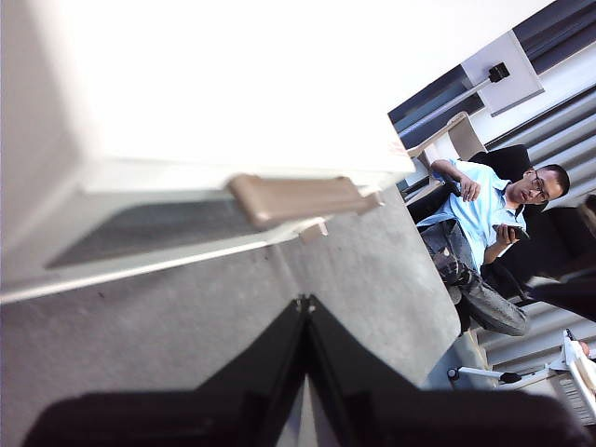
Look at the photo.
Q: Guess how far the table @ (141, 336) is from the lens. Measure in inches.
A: About 13.5 in.
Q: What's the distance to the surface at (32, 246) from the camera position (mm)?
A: It's roughly 198 mm from the lens.
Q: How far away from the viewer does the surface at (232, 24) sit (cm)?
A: Depth: 25.3 cm.
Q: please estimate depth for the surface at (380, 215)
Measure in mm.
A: 876 mm, roughly.
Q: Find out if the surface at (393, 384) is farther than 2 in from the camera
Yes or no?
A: Yes.
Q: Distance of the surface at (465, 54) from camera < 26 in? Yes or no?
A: No.
